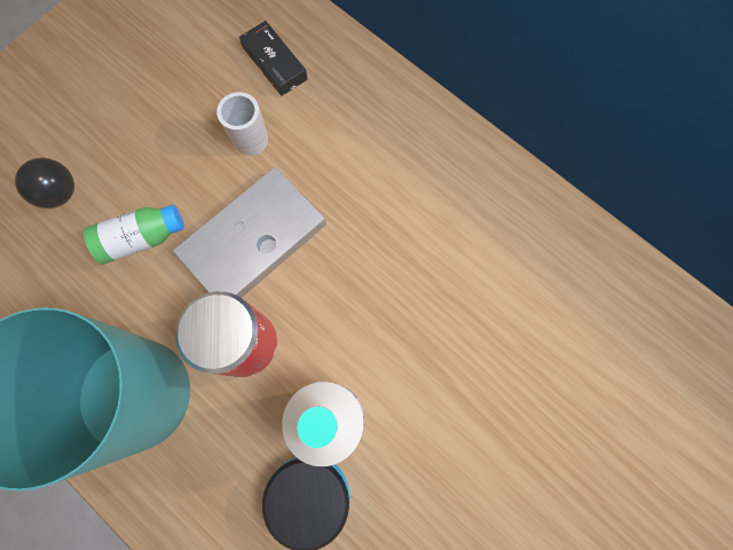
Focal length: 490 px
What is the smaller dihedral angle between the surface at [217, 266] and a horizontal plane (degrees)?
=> 0
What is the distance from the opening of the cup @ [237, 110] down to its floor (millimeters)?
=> 59
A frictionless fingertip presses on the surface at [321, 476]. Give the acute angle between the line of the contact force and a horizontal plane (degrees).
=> 90
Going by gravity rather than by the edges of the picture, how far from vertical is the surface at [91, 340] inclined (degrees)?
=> 3
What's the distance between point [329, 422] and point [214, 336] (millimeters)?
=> 137
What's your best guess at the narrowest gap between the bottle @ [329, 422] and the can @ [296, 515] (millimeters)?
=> 5
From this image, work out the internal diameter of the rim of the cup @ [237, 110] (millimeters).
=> 37
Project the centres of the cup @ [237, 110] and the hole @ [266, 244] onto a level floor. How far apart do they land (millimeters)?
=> 143
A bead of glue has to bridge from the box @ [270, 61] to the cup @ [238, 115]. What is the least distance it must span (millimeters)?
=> 47
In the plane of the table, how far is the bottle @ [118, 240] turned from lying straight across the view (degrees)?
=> 21
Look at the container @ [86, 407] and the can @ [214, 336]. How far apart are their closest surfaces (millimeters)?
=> 26
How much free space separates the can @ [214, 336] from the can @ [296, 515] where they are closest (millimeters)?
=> 96
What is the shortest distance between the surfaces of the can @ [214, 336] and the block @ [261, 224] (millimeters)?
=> 5
